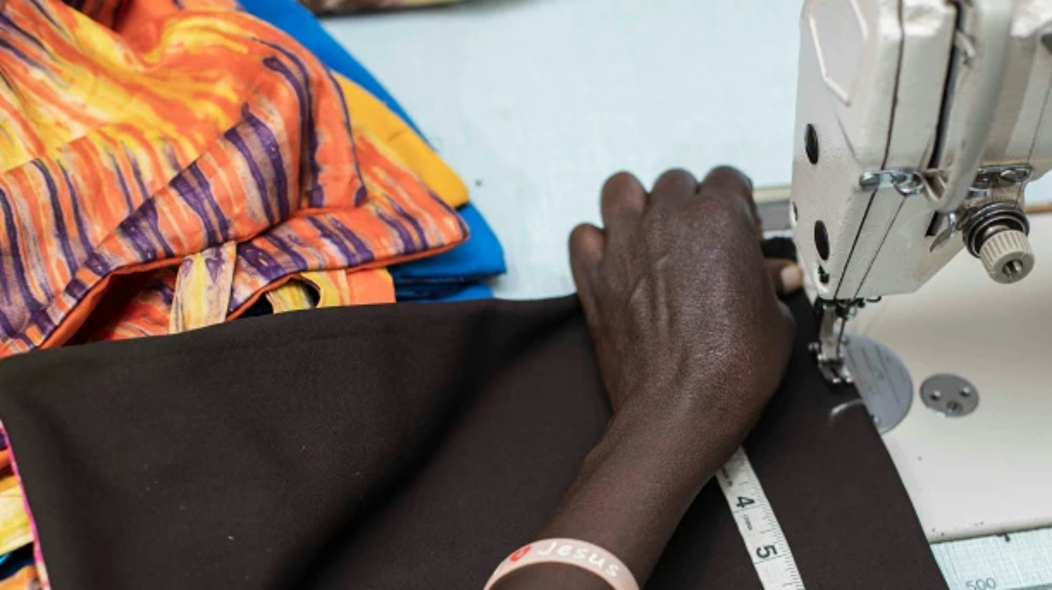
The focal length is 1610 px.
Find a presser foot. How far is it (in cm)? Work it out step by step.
Pixel: (834, 339)
Endpoints: (830, 384), (835, 300)
Size in the image = √((835 − 830)² + (384 − 300)²) = 84 px
Real size ≈ 3.8 cm
Depth = focal length × real size / size in the image = 1610 × 3.8 / 84 = 72.8 cm
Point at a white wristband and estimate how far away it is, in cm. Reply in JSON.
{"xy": [587, 563], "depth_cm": 60.2}
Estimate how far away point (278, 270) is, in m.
0.695
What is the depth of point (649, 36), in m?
0.969
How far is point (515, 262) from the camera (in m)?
0.820
